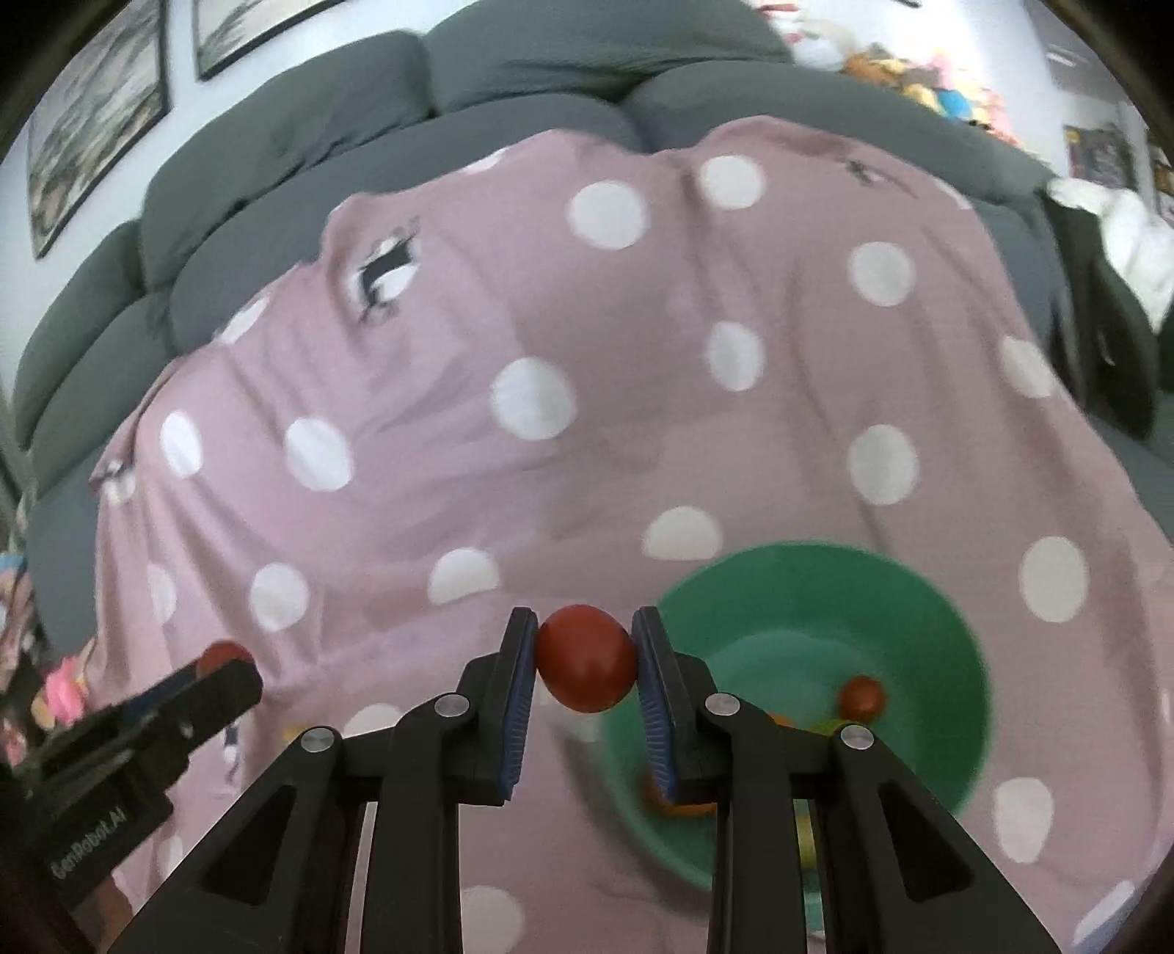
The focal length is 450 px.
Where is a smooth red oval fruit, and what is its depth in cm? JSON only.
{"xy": [585, 654], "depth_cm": 10.6}
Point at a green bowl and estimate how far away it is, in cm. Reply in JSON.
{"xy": [784, 621], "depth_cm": 27.7}
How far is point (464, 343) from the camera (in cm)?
34.0
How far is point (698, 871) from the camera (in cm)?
12.9
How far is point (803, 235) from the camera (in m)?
0.35
